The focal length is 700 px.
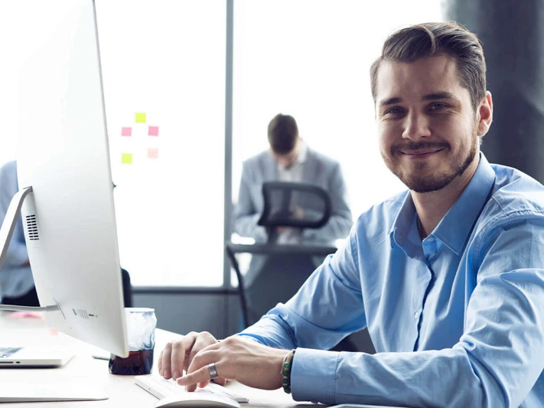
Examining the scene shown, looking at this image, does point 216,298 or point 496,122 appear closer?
point 496,122

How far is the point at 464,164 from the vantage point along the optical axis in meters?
1.28

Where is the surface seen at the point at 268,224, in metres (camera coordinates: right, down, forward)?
(-0.01, 0.10, 3.23)

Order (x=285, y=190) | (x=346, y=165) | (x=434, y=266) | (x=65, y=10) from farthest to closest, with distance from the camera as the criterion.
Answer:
(x=346, y=165), (x=285, y=190), (x=434, y=266), (x=65, y=10)

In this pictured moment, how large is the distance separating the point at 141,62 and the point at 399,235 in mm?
3587

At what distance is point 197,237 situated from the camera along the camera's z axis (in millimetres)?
4625

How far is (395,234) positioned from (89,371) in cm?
62

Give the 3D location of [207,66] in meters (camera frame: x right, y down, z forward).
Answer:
(-0.43, -0.91, 4.65)

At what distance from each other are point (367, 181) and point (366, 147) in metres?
0.22

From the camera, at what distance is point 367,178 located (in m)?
4.52

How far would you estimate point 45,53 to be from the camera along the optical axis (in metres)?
1.03

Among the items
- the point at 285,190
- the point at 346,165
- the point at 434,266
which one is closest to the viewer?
the point at 434,266

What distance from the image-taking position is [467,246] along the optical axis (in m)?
1.18

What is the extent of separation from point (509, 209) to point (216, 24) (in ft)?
12.6

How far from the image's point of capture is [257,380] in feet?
3.25

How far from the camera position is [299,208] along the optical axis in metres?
3.21

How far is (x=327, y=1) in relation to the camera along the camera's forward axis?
4.61 meters

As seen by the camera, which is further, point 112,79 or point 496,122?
point 112,79

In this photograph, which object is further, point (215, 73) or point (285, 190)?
point (215, 73)

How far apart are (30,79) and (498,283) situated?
2.53ft

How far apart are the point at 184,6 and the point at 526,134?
8.11 feet

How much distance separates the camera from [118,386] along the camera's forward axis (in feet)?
3.77

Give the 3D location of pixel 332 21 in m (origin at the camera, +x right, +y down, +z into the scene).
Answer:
(0.40, -1.20, 4.59)
